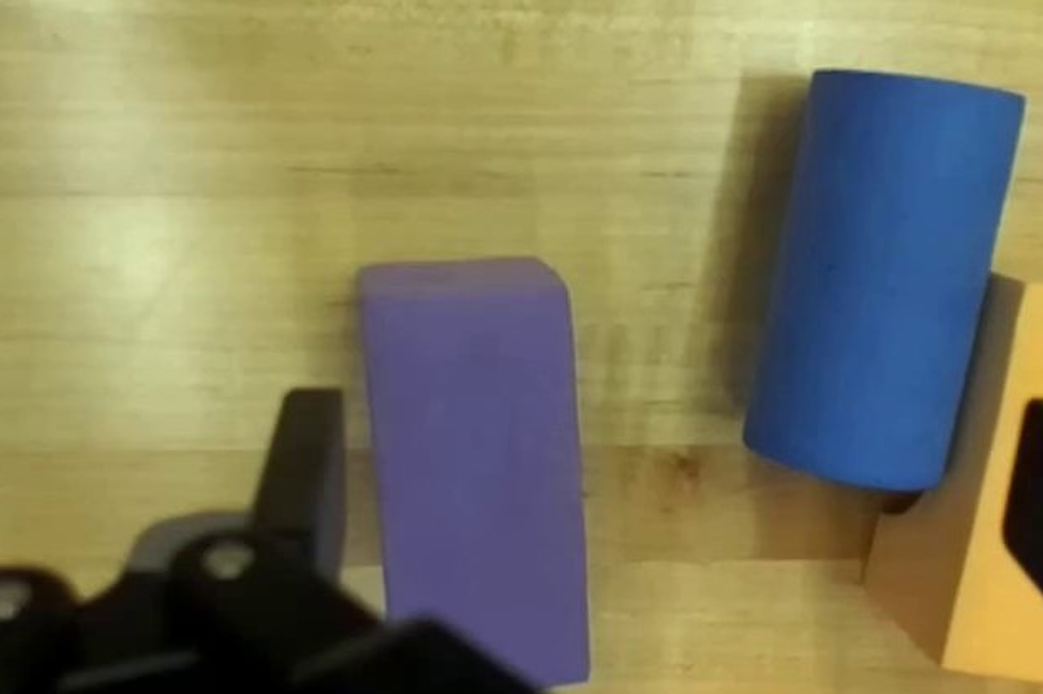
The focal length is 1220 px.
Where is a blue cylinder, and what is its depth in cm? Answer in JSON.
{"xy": [905, 139], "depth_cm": 21.6}
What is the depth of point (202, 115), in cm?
24.1
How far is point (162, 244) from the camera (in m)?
0.245
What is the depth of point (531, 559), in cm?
22.1
